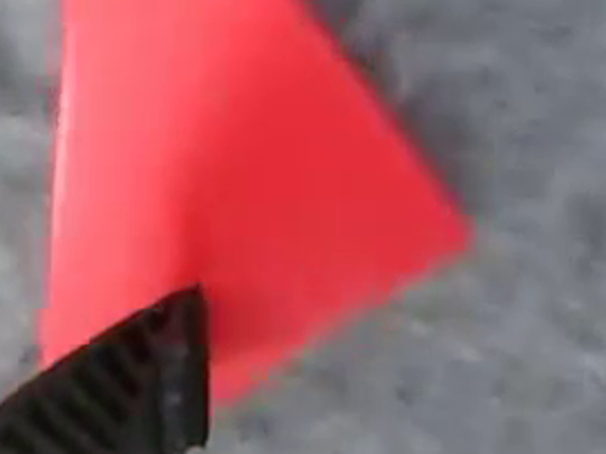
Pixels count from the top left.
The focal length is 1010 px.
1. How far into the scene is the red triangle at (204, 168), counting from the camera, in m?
about 0.123 m
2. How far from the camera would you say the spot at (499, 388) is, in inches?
about 5.5 in
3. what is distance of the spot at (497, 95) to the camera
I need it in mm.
about 121 mm
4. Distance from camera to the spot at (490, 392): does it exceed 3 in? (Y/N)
Y
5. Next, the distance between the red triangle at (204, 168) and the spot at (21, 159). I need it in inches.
about 0.9 in
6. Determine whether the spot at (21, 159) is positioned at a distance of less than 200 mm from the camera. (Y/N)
Y
